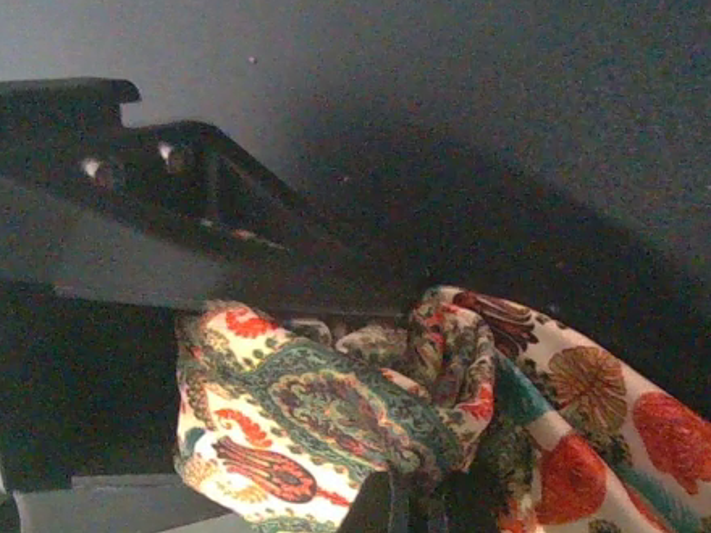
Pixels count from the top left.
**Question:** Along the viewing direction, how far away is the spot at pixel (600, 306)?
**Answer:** around 9.4 cm

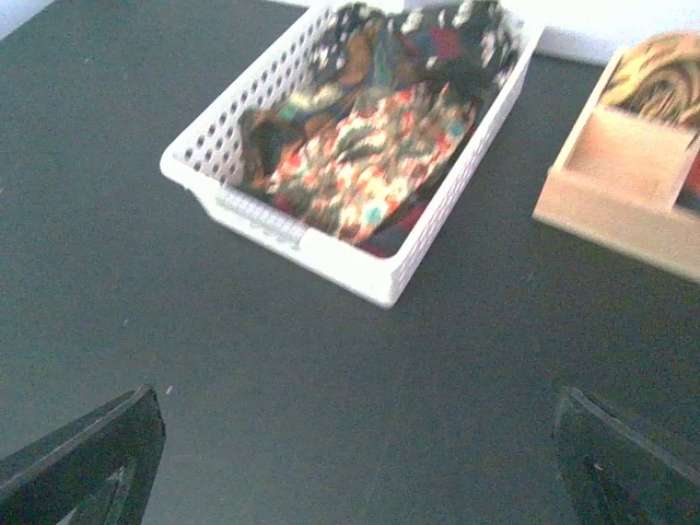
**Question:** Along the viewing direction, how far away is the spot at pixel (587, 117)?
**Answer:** around 33.1 cm

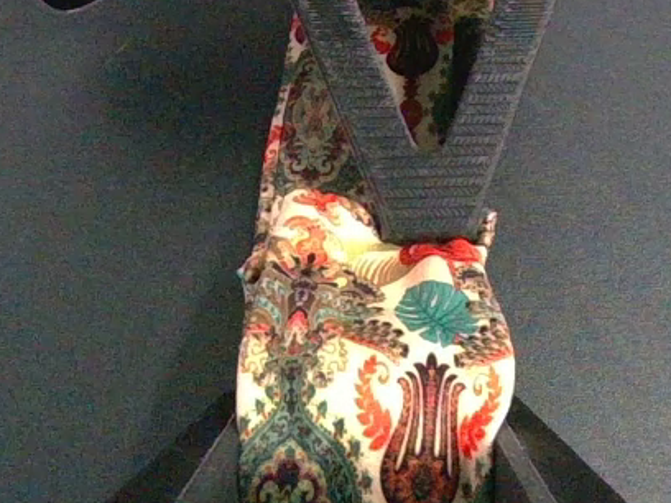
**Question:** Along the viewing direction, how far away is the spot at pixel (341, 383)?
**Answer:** around 8.8 cm

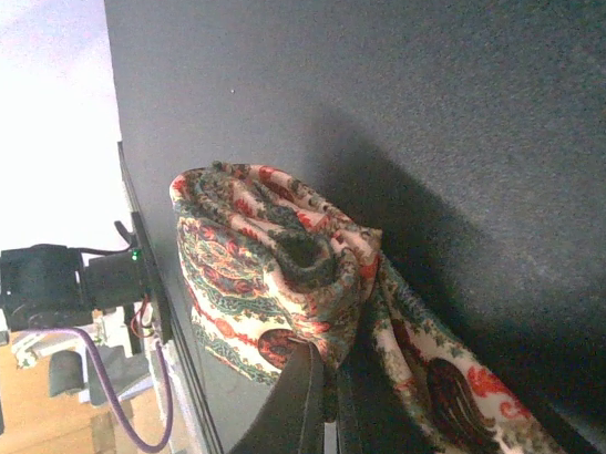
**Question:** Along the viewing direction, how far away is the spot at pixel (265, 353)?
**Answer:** around 9.2 cm

